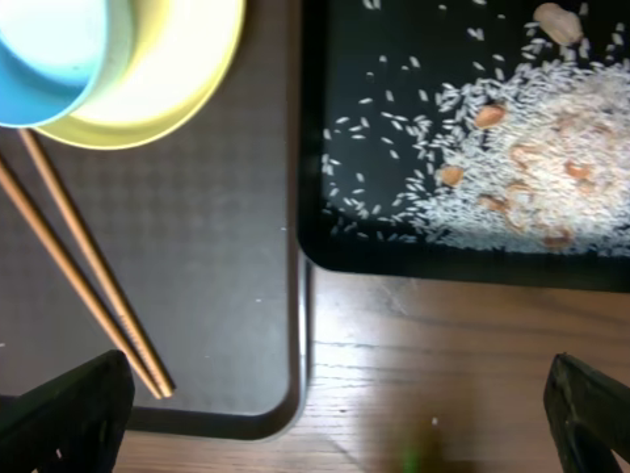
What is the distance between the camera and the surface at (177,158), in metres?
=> about 0.29 metres
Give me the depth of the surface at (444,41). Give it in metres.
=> about 0.25 metres
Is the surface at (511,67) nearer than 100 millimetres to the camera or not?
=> no
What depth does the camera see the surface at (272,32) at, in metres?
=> about 0.26 metres
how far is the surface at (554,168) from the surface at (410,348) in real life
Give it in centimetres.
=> about 15 centimetres
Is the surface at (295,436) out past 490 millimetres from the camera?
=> no
